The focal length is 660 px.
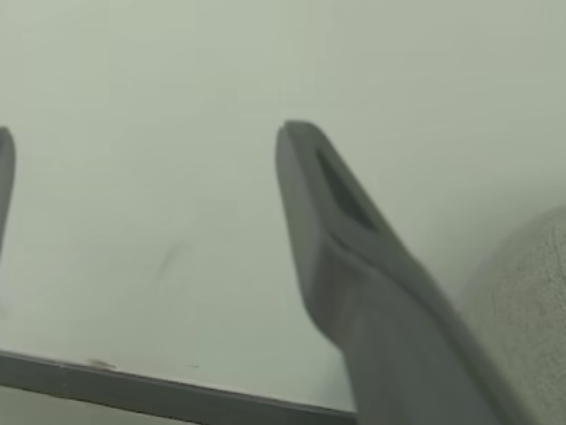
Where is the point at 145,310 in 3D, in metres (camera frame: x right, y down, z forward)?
(-0.111, 0.080, 0.556)

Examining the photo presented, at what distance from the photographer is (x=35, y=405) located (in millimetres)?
619

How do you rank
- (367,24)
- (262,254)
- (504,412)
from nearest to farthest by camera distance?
(504,412)
(367,24)
(262,254)

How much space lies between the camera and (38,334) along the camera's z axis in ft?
1.929

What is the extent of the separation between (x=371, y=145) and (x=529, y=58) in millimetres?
99

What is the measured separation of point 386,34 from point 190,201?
177 mm

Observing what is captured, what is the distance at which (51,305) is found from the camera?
22.19 inches

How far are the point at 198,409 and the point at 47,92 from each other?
325 millimetres

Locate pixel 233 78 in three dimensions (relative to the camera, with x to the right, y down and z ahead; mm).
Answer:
(-30, -84, 421)

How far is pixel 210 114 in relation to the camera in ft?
1.437

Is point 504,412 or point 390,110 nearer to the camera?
point 504,412

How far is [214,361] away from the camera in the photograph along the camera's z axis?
1.920ft

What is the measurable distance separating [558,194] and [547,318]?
0.142 m

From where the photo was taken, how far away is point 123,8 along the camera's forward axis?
15.56 inches

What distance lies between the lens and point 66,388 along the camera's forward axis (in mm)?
622

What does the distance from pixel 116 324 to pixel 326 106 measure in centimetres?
27.1

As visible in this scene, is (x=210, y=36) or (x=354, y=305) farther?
(x=210, y=36)

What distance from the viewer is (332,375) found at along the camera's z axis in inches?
22.81

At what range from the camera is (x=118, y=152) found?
0.461 m

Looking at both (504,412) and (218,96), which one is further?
(218,96)

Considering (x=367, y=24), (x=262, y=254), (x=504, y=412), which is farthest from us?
(x=262, y=254)

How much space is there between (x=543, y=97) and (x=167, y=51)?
0.710 ft

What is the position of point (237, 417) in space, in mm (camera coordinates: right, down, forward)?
(-42, 177, 621)
